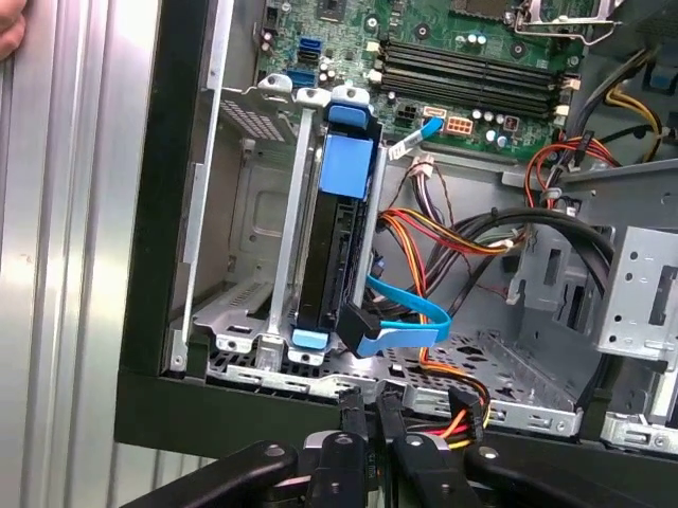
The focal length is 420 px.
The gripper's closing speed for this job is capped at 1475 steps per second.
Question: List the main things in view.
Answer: Computer case, motherboard, drive, cables, black gripper, fingertips

Question: Pick the nearer of the disk at (336, 249) and the surface at (341, 490).
Answer: surface at (341, 490)

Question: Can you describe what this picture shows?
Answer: A black gripper reaches towards an open computer case with a green circuit board, a drive in a blue-tabbed holder, and bundles of cables, all on a ribbed metal surface.

Question: what depth is the surface at (473, 356) at
I need it in centimetres. Digits only.
Answer: 30.1

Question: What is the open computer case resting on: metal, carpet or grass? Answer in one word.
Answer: Metal

Question: If you stretched a string from the drive cage at (291, 212) straight to the disk at (336, 249), how long would it be? I need it in centimetres. Digits only.
Answer: 2.7

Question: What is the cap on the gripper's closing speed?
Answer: 1475 steps per second

Question: Camera-to-drive cage at (291, 212) range? I need it in centimetres. Digits only.
Answer: 19.8

